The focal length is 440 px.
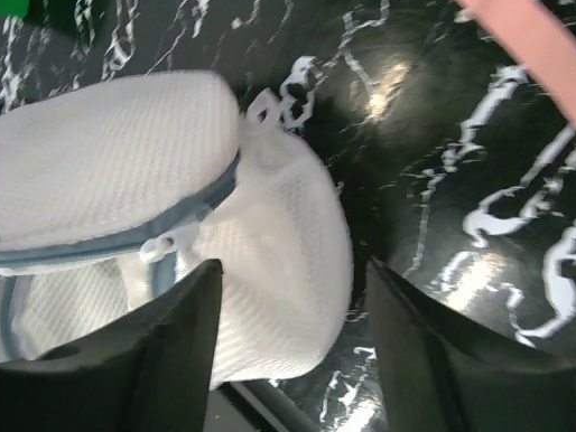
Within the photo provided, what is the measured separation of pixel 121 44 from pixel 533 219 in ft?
0.990

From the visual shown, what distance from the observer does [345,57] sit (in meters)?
0.239

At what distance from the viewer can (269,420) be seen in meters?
0.323

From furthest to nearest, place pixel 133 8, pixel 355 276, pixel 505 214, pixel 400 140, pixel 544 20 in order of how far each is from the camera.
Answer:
1. pixel 133 8
2. pixel 355 276
3. pixel 400 140
4. pixel 505 214
5. pixel 544 20

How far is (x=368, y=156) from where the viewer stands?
24.2 cm

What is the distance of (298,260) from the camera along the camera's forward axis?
0.688ft

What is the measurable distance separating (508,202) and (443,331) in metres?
0.149

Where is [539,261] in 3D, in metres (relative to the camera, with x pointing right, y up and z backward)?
(0.120, -0.022, -0.206)

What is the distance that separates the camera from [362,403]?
0.897 ft

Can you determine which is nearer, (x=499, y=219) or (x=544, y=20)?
(x=544, y=20)

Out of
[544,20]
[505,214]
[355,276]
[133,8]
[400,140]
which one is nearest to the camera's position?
[544,20]

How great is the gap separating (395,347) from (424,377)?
0.025m

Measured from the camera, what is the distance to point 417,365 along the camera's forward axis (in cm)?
8.7

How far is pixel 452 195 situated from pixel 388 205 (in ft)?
0.114

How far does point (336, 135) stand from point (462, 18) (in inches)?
3.39

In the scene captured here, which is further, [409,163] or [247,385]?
[247,385]

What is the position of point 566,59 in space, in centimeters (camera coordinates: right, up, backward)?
(12.0, 6.7, -18.4)

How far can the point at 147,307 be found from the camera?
10.2 cm

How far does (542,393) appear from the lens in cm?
4.4

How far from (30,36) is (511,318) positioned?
43.5cm

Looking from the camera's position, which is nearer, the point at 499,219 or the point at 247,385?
the point at 499,219

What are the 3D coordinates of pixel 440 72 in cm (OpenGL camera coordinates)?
(7.6, 7.1, -21.4)

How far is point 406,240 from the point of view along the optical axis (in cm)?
23.9
